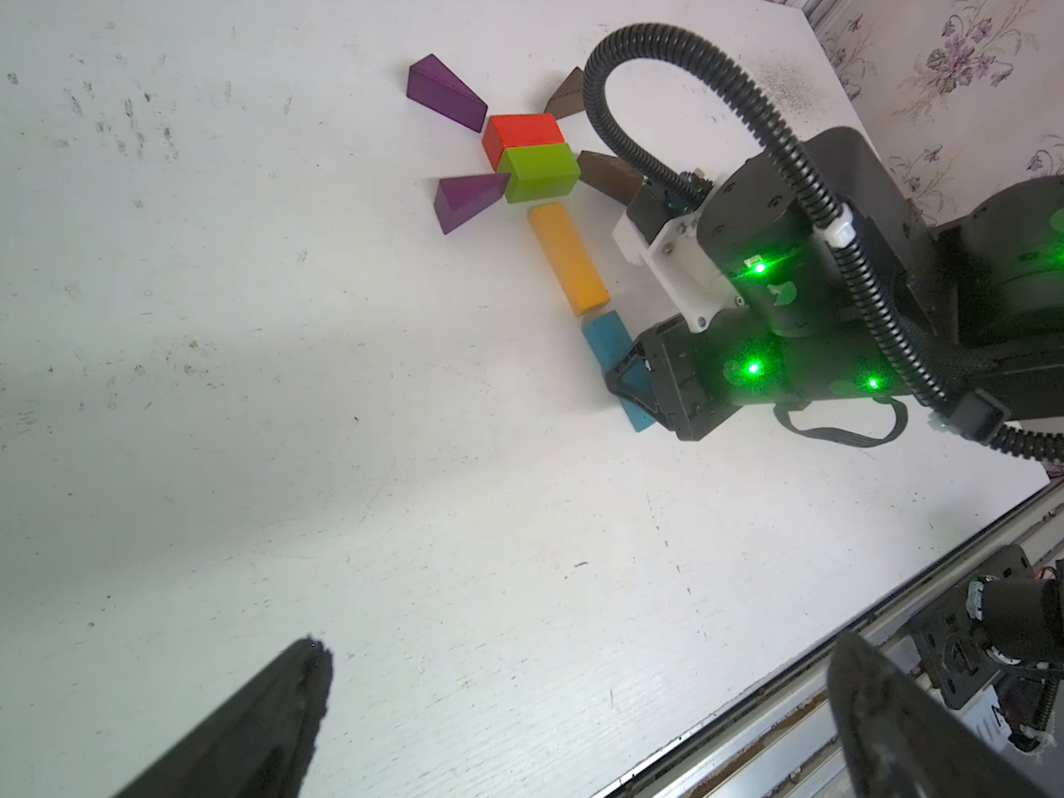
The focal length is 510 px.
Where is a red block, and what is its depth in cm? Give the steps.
Position in the image: (510, 132)
Edges: (484, 146), (555, 119)
Size in the image = √((555 − 484)² + (146 − 119)²) = 76 px
True size ≈ 6.5 cm
Depth = focal length × true size / size in the image = 510 × 6.5 / 76 = 43.6 cm
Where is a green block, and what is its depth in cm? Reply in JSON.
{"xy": [540, 167], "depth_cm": 40.9}
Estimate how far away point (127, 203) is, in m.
0.305
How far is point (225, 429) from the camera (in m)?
0.286
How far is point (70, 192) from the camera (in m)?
0.294
